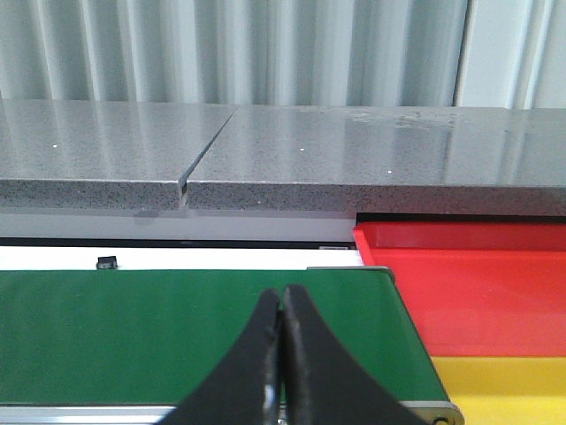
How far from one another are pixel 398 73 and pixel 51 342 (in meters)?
0.97

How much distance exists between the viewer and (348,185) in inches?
20.97

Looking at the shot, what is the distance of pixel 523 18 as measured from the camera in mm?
1001

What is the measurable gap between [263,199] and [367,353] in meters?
0.28

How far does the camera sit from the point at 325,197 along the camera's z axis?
539 mm

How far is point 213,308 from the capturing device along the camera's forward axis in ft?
1.11

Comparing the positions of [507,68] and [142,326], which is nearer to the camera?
[142,326]

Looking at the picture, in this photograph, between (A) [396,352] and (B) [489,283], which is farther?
(B) [489,283]

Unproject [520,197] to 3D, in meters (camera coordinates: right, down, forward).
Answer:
(0.295, -0.005, 0.539)

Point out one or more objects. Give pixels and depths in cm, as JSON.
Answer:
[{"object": "green belt", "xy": [177, 327], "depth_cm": 31.6}, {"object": "red tray", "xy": [478, 284], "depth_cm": 49.9}]

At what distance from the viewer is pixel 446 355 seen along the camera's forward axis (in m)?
0.34

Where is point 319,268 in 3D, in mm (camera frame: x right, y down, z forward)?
(36, 60, 392)

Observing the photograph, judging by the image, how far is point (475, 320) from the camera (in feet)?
1.43

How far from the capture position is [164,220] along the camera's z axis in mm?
563

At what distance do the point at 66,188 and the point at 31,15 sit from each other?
775mm

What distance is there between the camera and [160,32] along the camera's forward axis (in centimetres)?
109.5

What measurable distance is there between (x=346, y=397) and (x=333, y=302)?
28.6 centimetres

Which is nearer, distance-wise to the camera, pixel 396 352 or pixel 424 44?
pixel 396 352
